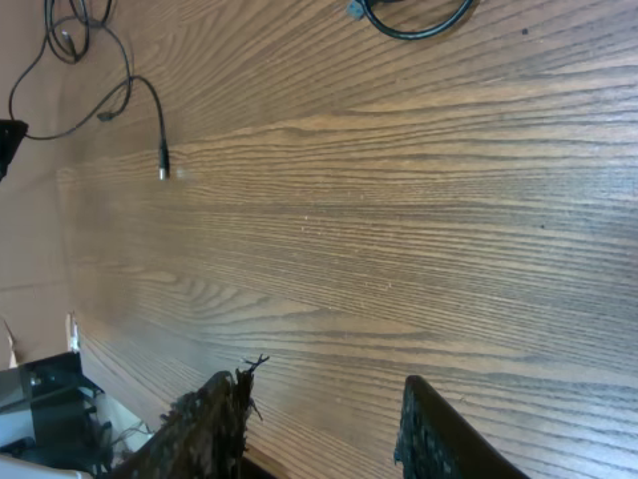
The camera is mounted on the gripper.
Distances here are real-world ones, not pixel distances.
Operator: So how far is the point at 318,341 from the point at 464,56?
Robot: Somewhere around 10.0 in.
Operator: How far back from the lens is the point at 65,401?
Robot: Close to 146.6 in.
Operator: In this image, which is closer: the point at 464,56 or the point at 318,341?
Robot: The nearer one is the point at 464,56.
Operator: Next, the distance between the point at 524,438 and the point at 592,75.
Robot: I get 8.5 in.
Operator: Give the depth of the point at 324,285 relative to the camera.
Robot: Looks like 14.6 in.
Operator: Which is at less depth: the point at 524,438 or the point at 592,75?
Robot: Should be the point at 592,75.
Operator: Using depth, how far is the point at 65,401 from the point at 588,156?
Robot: Approximately 174.6 in.
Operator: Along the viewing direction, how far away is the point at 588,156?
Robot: Depth: 8.7 in.
